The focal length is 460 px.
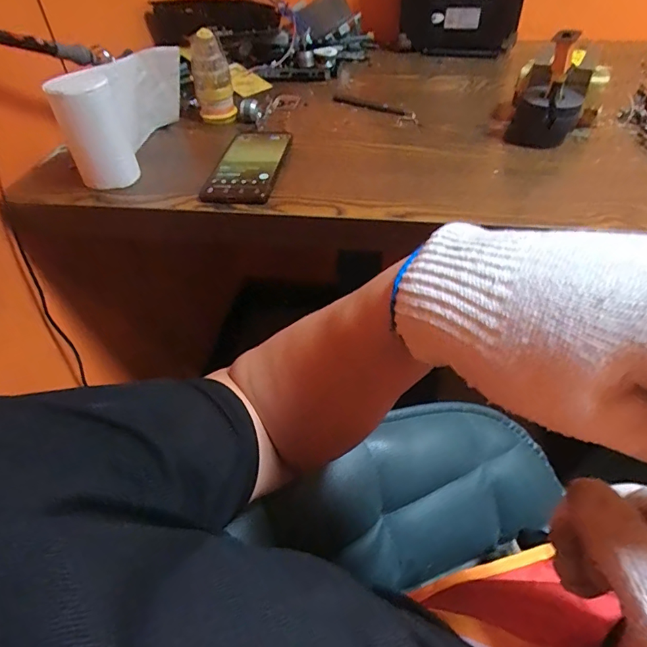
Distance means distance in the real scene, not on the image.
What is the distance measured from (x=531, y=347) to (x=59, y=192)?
554mm

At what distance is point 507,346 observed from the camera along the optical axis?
16.9cm

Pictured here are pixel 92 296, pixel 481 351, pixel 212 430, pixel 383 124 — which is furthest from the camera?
pixel 92 296

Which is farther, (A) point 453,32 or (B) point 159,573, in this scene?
(A) point 453,32

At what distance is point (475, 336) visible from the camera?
0.579 ft

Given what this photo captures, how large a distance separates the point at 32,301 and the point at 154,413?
563mm

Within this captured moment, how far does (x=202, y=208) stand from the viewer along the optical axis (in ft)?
1.62

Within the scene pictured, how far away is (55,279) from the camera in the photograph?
0.68 meters

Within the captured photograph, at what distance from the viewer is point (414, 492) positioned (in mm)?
453

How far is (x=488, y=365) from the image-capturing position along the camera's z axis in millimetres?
179

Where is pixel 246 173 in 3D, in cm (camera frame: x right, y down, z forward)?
(-8.2, -16.1, 49.2)

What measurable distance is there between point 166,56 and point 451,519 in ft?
2.06

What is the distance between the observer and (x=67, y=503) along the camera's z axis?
0.19 metres

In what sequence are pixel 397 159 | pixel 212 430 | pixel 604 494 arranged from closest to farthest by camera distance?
pixel 604 494
pixel 212 430
pixel 397 159

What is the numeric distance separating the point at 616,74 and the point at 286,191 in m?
0.55

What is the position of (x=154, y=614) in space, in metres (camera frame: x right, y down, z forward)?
(-0.066, 0.113, 0.178)

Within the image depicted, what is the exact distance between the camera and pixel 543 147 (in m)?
0.54

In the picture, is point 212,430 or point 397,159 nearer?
point 212,430

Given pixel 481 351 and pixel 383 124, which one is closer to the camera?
pixel 481 351

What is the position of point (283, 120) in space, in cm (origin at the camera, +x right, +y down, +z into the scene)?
(-5.3, -26.9, 60.7)

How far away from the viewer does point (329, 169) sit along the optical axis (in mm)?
509

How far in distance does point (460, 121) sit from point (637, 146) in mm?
225

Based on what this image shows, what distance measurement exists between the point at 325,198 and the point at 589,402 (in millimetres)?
365
